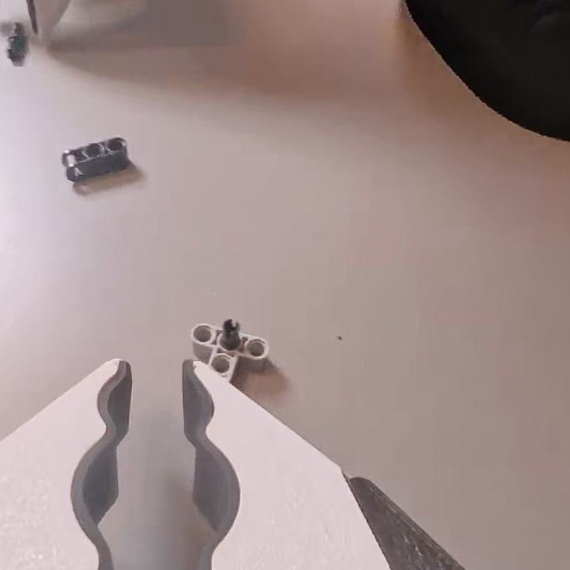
Prompt: Say the depth of the short black beam seen at 97,158. Measure in mm. Digits only.
Response: 208

Prompt: Of the spot at pixel 22,28 and the spot at pixel 299,324, is the latter farther from the camera?
Response: No

Prompt: What's farther from the viewpoint: the spot at pixel 274,248 or the spot at pixel 24,8?
Response: spot at pixel 24,8

Prompt: When you look at this photo, can you tell me which of the two, the spot at pixel 252,383 or the spot at pixel 220,223, is positioned farther away from the camera that took it?
Response: spot at pixel 220,223

Prompt: How far from the camera would you say the spot at pixel 362,325 is, in mm? Digits only.
Response: 191

Prompt: Estimate the real-world distance between the short black beam seen at 97,158 and the spot at pixel 24,8. Measure in mm. Digits only.
Response: 102

Prompt: How far apart, point to point, are the spot at pixel 274,248 and the spot at pixel 299,324, in mm? Digits only.
Response: 30

